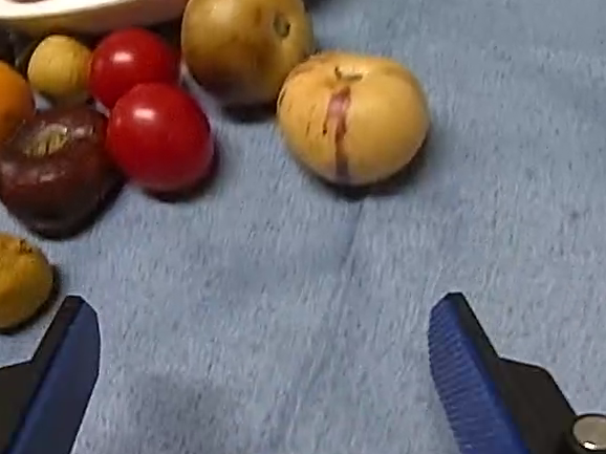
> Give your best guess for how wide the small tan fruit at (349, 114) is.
1.5 in
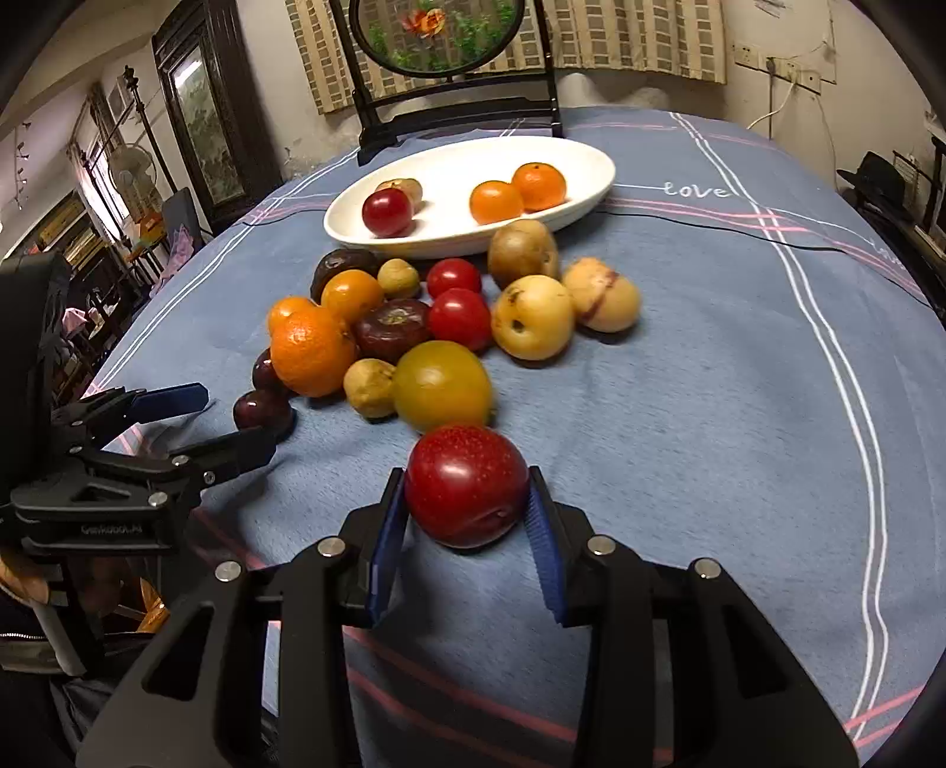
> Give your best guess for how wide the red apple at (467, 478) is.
1.4 in
